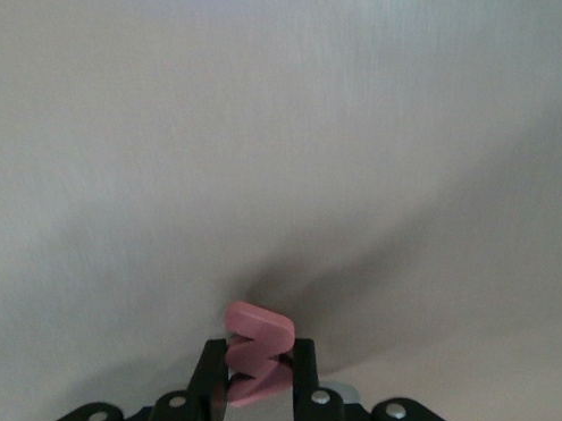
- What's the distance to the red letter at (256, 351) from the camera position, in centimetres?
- 14.5 centimetres.
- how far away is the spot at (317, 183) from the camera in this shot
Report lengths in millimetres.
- 158 millimetres.
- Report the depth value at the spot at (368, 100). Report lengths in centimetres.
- 15.2 centimetres.
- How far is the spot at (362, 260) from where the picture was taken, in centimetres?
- 16.1 centimetres.
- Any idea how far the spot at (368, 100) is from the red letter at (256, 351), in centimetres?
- 9.3 centimetres.
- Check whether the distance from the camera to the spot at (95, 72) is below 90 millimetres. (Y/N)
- N.
